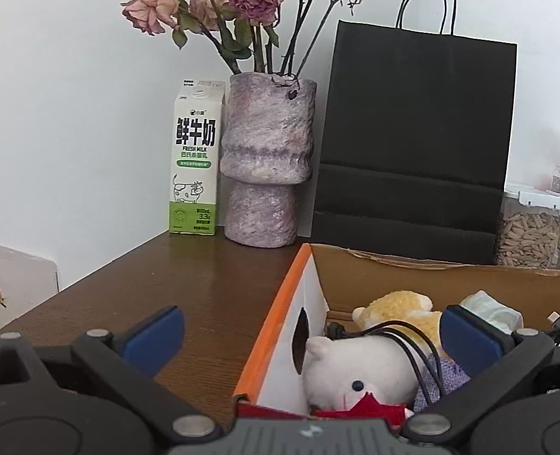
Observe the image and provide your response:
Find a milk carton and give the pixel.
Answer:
[196,164]

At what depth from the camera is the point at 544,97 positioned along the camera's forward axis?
1.769ft

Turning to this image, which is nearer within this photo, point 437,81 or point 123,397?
point 123,397

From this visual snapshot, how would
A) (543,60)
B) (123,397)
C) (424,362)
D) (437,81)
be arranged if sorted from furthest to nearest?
1. (543,60)
2. (437,81)
3. (424,362)
4. (123,397)

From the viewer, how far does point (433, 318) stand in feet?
0.840

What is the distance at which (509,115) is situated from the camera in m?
0.456

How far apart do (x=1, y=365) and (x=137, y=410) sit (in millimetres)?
41

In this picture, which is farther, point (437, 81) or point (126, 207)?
point (126, 207)

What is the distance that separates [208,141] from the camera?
1.906 feet

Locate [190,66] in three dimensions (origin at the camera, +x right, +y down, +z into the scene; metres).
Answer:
(-0.161, -0.279, 0.655)

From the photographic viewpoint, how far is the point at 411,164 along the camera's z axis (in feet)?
1.666

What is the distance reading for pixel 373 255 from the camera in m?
0.359

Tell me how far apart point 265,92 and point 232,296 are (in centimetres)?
27.2

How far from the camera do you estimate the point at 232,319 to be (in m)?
0.369

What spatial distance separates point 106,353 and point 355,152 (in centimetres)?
47.6

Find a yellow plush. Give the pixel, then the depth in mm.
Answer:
(398,306), 289 mm

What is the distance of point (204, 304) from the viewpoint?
391 mm

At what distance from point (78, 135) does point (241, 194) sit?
1.363 ft

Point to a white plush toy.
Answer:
(359, 373)

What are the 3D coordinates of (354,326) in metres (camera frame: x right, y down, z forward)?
(0.067, 0.092, 0.359)
